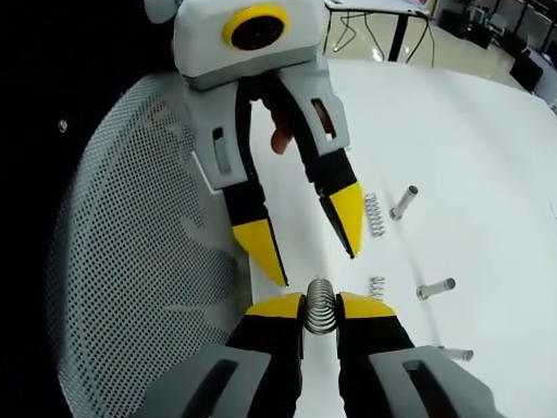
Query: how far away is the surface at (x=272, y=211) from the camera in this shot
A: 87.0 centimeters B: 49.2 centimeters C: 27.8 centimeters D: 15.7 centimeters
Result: C
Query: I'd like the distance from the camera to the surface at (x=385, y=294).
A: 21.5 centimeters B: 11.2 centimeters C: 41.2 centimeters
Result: A
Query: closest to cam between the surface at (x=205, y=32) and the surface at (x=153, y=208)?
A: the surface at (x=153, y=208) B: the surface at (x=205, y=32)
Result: B
